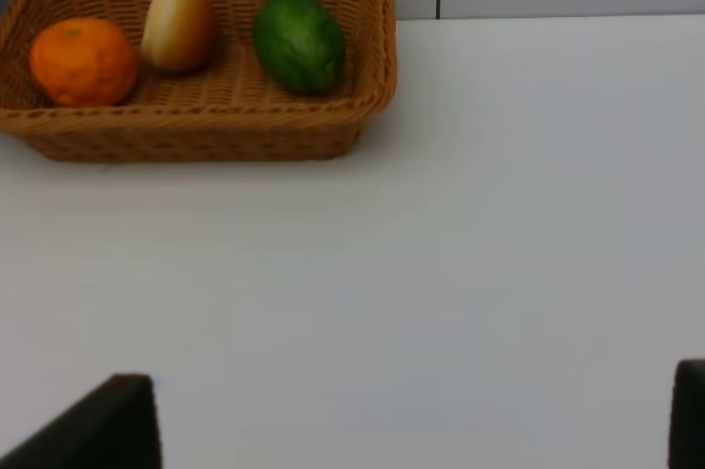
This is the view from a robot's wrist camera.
1. Could you work out how far sideways the hand must move to line up with the tan basket near (185,133)?
a. left 14.3 cm b. right 14.3 cm
a
2. How far should I advance the hand so its fingertips are level with the tan basket near (185,133)?
a. 39.4 cm b. 73.5 cm c. 255.7 cm d. 137.1 cm
a
